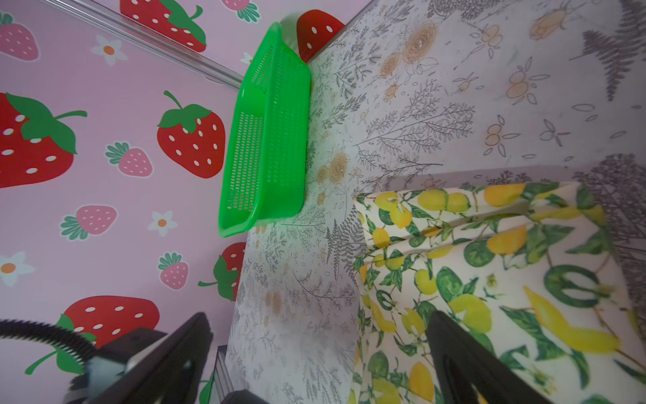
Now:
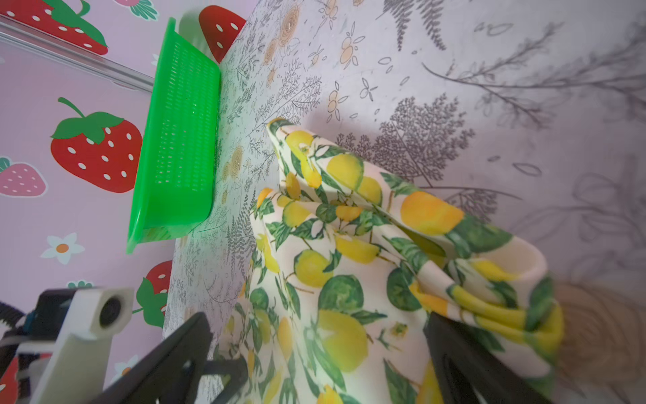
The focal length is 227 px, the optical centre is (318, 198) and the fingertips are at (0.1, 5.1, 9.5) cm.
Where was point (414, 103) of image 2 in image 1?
[634, 161]
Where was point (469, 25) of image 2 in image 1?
out of view
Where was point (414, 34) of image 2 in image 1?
[636, 87]
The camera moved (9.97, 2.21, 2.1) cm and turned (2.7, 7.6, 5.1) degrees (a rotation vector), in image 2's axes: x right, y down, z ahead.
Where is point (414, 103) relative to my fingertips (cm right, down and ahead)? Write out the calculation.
In image 1: (634, 161)
Lens distortion: small
Corrected for the turn = (634, 161) rotated by (-2.7, -7.6, -5.1) degrees = (554, 154)
Shift in x = 554 - 414 = 140 px
Pixels from centre = 554 - 318 = 236 px
Depth = (focal length * move right - pixels from centre * move ahead) / shift = (227 * 9.97 - 236 * 2.1) / 140 = (2263.19 - 495.6) / 140 = 1767.59 / 140 = 12.6 cm
Right of the camera ~ 5.3 cm
Down from the camera ~ -4.9 cm
From the fingertips = (right, down, depth) - fingertips = (5.3, -4.9, 12.6) - (0.1, 5.1, 9.5) = (5.2, -10.0, 3.1) cm
Is that point where the fingertips would close? no
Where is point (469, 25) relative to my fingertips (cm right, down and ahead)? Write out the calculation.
In image 1: out of view, so can't triangulate
Estimated depth ~ 10.9 cm
Right of the camera ~ 7.3 cm
Down from the camera ~ -7.8 cm
From the fingertips = (right, down, depth) - fingertips = (7.3, -7.8, 10.9) - (0.1, 5.1, 9.5) = (7.2, -12.9, 1.4) cm
Is that point where the fingertips would close? no
